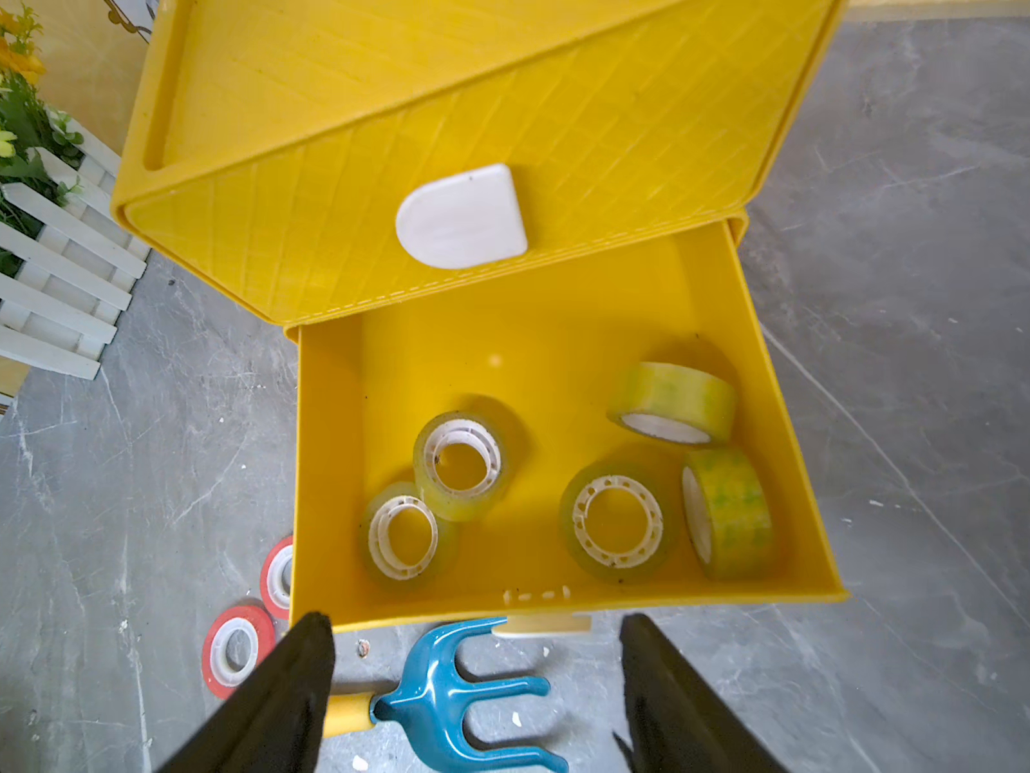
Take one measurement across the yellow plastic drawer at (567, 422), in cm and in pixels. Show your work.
Actual size ≈ 19.0 cm
Edge pixels: (298, 439), (786, 410)
Size in the image = √((786 − 298)² + (439 − 410)²) = 489 px
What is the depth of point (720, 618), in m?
0.240
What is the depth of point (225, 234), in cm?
13.5
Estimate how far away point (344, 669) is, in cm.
28.3
